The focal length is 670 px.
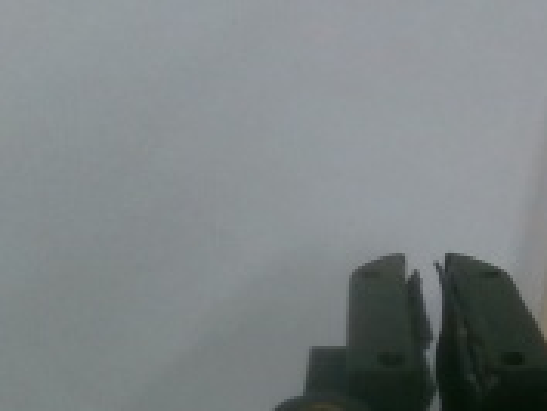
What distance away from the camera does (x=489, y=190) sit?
144 millimetres

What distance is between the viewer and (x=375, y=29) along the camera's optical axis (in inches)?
6.67

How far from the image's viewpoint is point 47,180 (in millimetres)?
149

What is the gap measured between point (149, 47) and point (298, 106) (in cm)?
3.9

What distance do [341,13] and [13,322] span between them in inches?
4.12

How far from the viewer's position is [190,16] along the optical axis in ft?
0.57

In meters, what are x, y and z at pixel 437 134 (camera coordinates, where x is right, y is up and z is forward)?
(0.038, 0.016, 0.152)

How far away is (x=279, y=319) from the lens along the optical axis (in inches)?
5.13

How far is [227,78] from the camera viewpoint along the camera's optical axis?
0.533ft

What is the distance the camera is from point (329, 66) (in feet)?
0.54

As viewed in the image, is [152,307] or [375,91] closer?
[152,307]

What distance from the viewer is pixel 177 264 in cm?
13.8

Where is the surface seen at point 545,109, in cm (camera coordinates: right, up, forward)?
(6.4, 2.3, 15.5)

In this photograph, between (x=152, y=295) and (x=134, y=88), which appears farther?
(x=134, y=88)

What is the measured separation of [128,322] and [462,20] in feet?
0.36

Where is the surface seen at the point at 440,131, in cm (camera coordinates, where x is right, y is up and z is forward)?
(3.9, 1.7, 15.3)

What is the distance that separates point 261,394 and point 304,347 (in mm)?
12

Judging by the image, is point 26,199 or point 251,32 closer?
point 26,199

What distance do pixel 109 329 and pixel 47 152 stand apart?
4.4 centimetres

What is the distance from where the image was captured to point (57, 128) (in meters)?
0.16

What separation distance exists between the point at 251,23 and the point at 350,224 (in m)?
0.06
